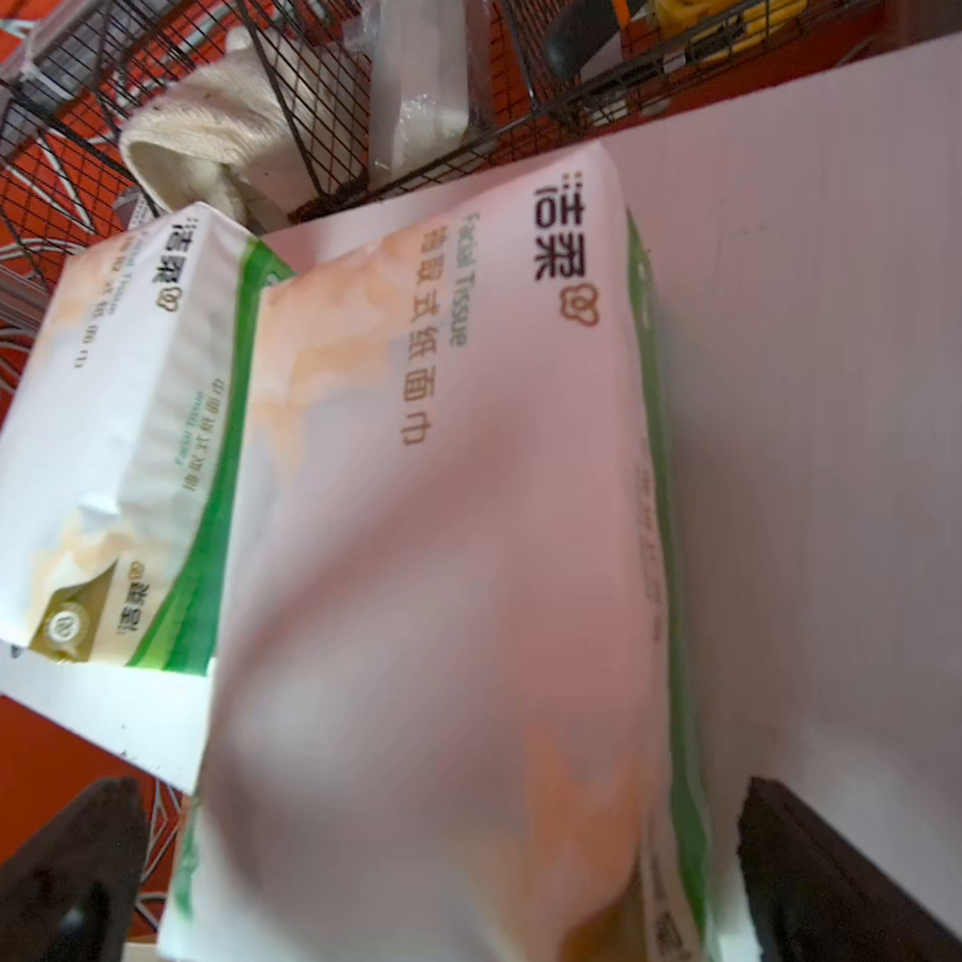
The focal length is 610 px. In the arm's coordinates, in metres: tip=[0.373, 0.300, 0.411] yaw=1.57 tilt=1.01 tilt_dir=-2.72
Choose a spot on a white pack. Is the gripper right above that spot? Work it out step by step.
White pack: pixel (445, 841)
Spot straight below the gripper: (452, 817)
Gap right in the image ≈ 0.006 m
Gap up in the image ≈ -0.002 m
Image right, in the arm's axes = (cos(yaw), sin(yaw)) = (cos(1.57), sin(1.57)) = (0.001, 1.000)
Image up, in the arm's axes = (-sin(yaw), cos(yaw)) = (-1.000, 0.001)
Move = gap right × image right + gap up × image up = 0.006 × (0.001, 1.000) + (-0.002) × (-1.000, 0.001) = (0.002, 0.006) m
Goal = tip + move = (0.373, 0.300) + (0.002, 0.006) = (0.375, 0.306) m
Distance to move = √(0.002² + 0.006²) = 0.006 m
Lined up (within 0.02 m)? 0.006 < 0.02, so yes
